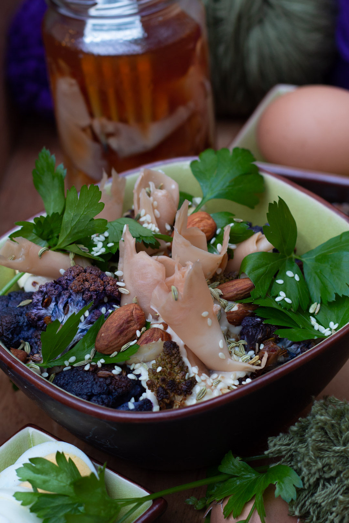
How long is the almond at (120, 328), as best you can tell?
2.3 cm.
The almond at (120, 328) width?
1.3 cm.
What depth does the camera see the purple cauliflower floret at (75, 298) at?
29.2 cm.
